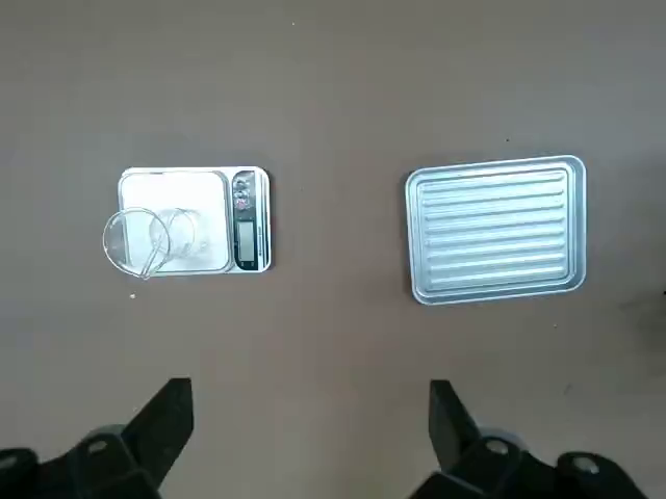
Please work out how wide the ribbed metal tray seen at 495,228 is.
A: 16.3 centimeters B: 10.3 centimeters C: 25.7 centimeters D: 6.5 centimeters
C
